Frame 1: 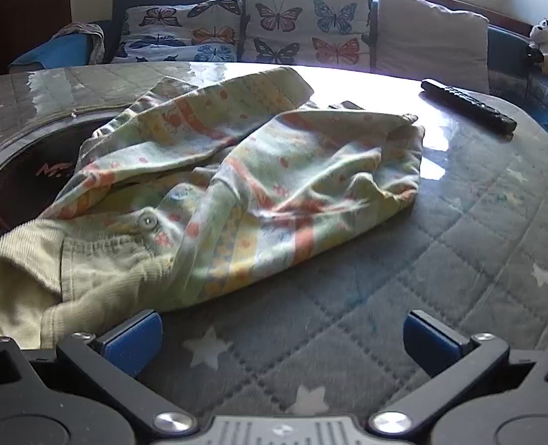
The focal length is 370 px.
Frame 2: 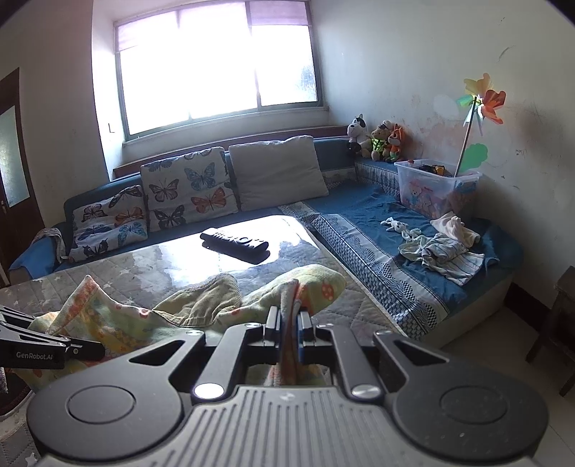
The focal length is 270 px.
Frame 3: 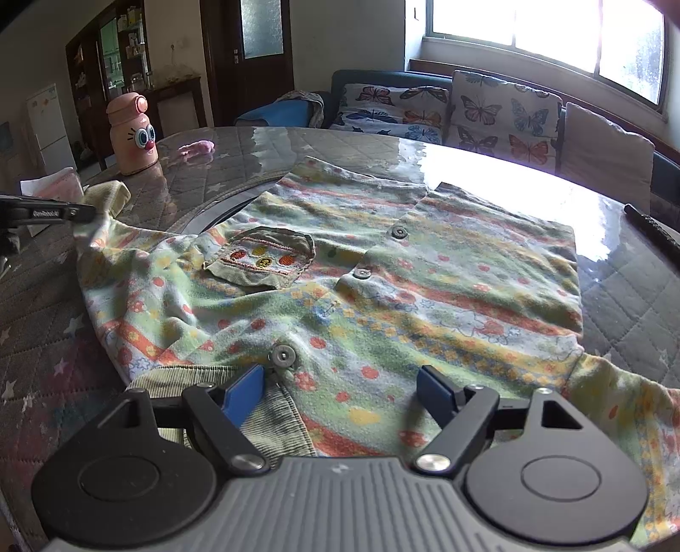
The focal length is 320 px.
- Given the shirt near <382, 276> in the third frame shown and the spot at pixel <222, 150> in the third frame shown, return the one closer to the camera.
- the shirt near <382, 276> in the third frame shown
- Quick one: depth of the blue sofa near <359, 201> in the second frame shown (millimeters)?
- 1573 mm
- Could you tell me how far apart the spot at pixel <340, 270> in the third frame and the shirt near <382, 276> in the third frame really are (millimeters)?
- 33 mm
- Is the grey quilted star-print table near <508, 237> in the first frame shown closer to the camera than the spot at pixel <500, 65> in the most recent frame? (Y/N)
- Y
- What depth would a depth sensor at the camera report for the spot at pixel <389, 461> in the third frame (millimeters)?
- 55 mm
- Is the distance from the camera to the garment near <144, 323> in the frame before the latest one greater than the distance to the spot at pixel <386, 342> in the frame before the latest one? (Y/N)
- Y
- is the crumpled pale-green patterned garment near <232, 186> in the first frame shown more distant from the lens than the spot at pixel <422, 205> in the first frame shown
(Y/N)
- N
